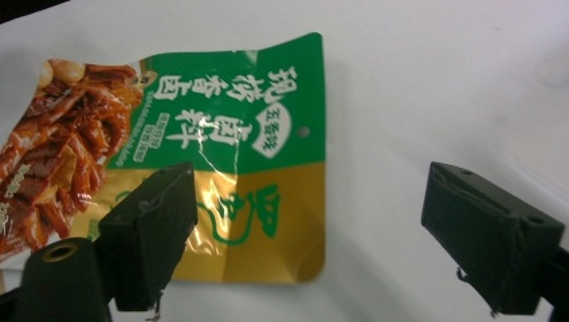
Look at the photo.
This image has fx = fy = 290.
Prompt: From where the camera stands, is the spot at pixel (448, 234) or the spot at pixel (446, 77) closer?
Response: The spot at pixel (448, 234).

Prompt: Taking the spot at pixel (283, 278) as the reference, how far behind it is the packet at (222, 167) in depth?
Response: 43 millimetres.

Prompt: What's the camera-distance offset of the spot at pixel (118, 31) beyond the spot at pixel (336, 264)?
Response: 142 millimetres.

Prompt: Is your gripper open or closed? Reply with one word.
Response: Open

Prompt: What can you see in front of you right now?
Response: I see a green and gold food packet with Chinese writing and a picture of brown, glazed food, lying on a white surface near two black gripper fingers.

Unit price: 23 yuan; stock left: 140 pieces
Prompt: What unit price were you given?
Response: 23 yuan

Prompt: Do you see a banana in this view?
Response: No, there's no banana.

